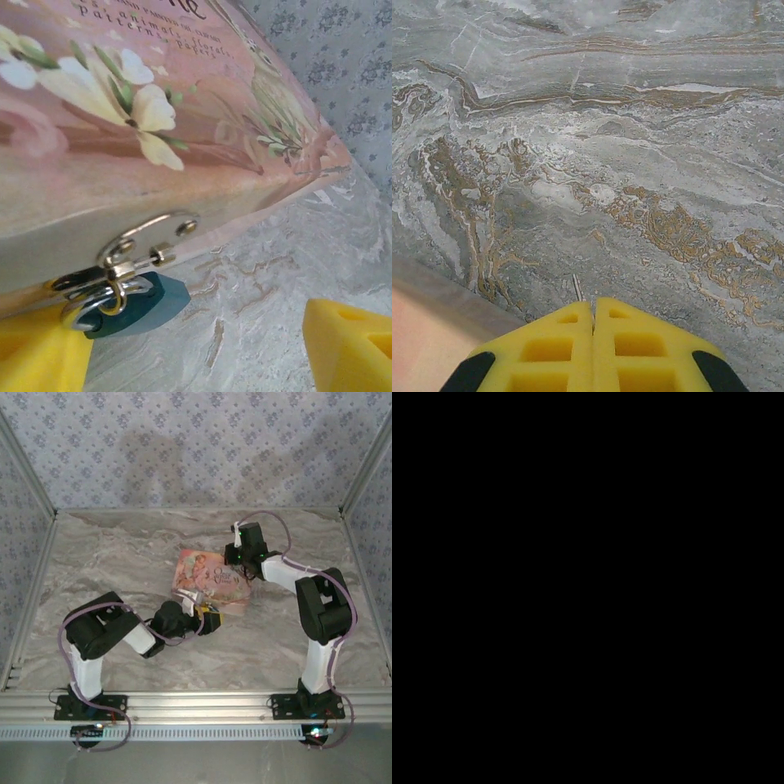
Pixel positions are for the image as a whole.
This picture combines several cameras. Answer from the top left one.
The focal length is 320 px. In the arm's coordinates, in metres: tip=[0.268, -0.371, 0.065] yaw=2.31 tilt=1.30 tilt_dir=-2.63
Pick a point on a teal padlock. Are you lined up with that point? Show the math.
Teal padlock: pixel (145, 304)
Where the gripper would land, going straight down: (121, 357)
Offset right in the image: about -0.019 m, after correcting for the viewing angle (in raw pixels, the point is right of the landing spot)
Offset up in the image: about -0.003 m
Image right, in the arm's axes = (cos(yaw), sin(yaw)) = (cos(2.31), sin(2.31)) = (-0.674, 0.739)
Image up, in the arm's axes = (-sin(yaw), cos(yaw)) = (-0.739, -0.674)
Move = offset right * image right + offset up * image up = -0.019 * (-0.674, 0.739) + (-0.003) * (-0.739, -0.674) = (0.015, -0.012) m
Target = tip + move = (0.268, -0.371) + (0.015, -0.012) = (0.283, -0.383) m
Length of the move = sqrt(0.015^2 + (-0.012)^2) = 0.019 m
Lined up (within 0.02 m)? 0.019 < 0.02, so yes
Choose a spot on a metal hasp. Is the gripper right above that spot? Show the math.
Metal hasp: pixel (143, 237)
Where the gripper would land, going straight down: (121, 357)
Offset right in the image: about -0.034 m, after correcting for the viewing angle (in raw pixels, the point is right of the landing spot)
Offset up in the image: about -0.002 m
Image right, in the arm's axes = (cos(yaw), sin(yaw)) = (cos(2.31), sin(2.31)) = (-0.674, 0.739)
Image up, in the arm's axes = (-sin(yaw), cos(yaw)) = (-0.739, -0.674)
Move = offset right * image right + offset up * image up = -0.034 * (-0.674, 0.739) + (-0.002) * (-0.739, -0.674) = (0.024, -0.024) m
Target = tip + move = (0.268, -0.371) + (0.024, -0.024) = (0.292, -0.395) m
Length of the move = sqrt(0.024^2 + (-0.024)^2) = 0.034 m
Lined up (within 0.02 m)? 0.034 >= 0.02, so no
